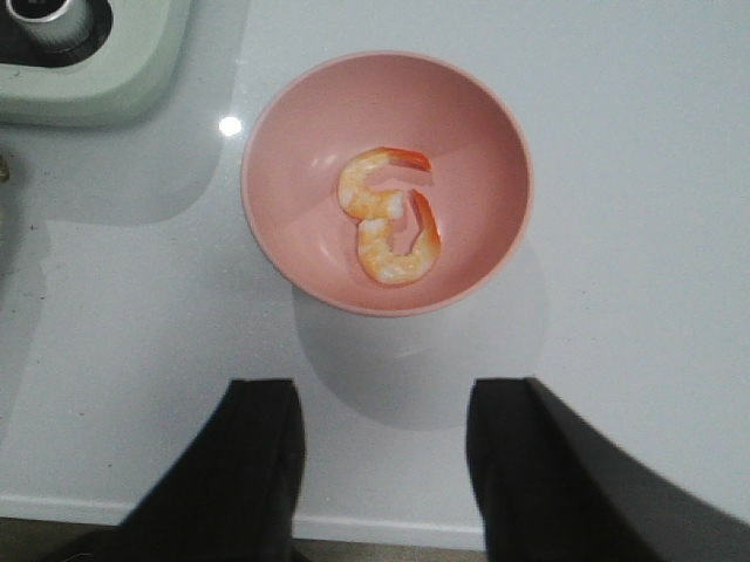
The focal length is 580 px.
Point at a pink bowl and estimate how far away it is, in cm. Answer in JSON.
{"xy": [360, 102], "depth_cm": 30.4}
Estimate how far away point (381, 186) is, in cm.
31.9
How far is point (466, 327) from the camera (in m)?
0.309
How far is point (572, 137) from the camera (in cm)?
34.6
